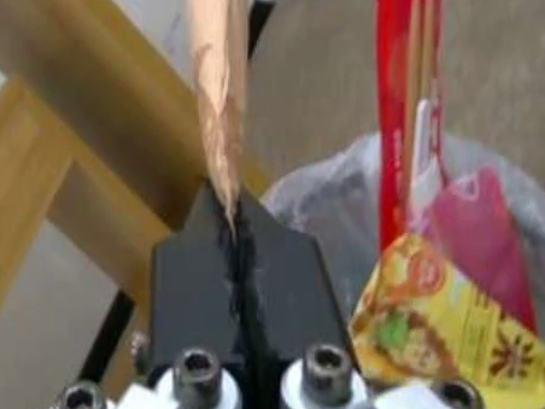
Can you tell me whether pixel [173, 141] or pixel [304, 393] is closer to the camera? pixel [304, 393]
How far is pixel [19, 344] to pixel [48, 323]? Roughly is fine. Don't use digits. seven centimetres
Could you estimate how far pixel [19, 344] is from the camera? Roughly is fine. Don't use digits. one hundred sixteen centimetres
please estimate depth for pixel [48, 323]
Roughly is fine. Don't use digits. one hundred twenty centimetres
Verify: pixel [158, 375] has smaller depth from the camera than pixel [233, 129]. yes
